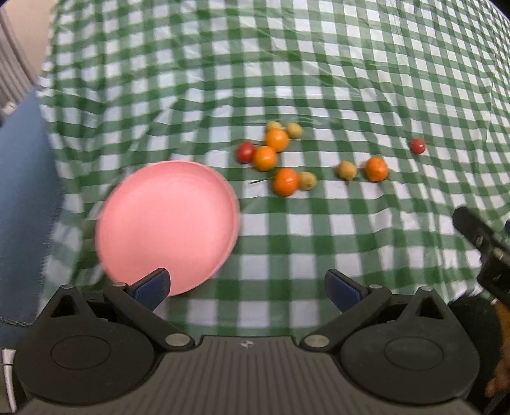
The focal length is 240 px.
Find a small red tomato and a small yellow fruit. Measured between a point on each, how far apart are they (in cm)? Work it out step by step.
Small red tomato: pixel (245, 152), depth ~ 37.4 cm
Small yellow fruit: pixel (307, 179), depth ~ 35.1 cm
Gap across the image ~ 10.5 cm
Depth gap = 37.4 - 35.1 = 2.3 cm
Distance = sqrt(gap across the image**2 + depth gap**2) = sqrt(10.5**2 + 2.3**2) = 10.7 cm
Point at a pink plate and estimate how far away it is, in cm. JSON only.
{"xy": [172, 216], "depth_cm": 33.4}
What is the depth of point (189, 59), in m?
0.422
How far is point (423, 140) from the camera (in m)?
0.394
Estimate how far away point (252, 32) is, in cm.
39.9
